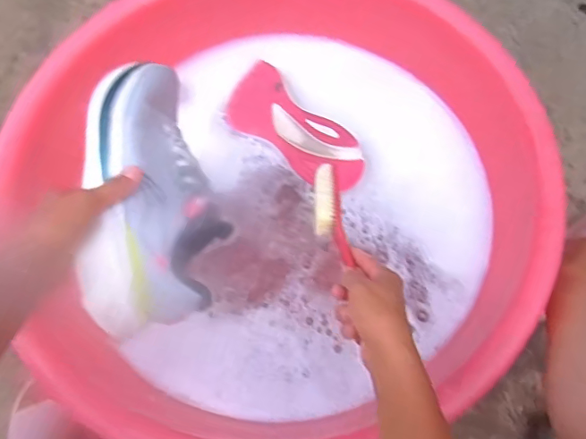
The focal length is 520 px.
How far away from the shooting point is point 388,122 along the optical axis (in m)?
0.785

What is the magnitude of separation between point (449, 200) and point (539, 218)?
14.2 centimetres

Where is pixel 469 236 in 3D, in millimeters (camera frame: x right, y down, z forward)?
(247, 24, 698)

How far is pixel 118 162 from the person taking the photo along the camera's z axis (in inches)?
19.29

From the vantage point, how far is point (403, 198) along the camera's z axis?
0.759 m

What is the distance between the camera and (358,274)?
480 millimetres

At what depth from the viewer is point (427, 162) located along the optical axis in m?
0.749

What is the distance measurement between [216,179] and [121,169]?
29.1 centimetres

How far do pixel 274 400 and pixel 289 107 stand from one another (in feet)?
1.368

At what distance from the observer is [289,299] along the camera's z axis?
2.349ft

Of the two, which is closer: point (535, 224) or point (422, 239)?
point (535, 224)

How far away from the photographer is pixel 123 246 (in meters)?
0.465

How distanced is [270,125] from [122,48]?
0.766ft

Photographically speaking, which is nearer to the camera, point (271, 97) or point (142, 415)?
point (142, 415)

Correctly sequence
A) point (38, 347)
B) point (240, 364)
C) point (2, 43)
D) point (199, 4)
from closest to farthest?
point (38, 347), point (240, 364), point (199, 4), point (2, 43)

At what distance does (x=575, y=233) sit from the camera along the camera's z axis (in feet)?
2.330

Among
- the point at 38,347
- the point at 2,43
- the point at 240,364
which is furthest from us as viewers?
the point at 2,43

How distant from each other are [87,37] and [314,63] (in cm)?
32.4

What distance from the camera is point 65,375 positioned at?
1.829 feet

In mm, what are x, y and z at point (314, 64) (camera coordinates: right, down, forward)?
(37, -246, 809)

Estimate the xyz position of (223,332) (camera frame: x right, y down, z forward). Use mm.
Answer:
(-87, 147, 692)

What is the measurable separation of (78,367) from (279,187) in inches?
13.91

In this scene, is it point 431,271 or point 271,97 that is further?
point 271,97
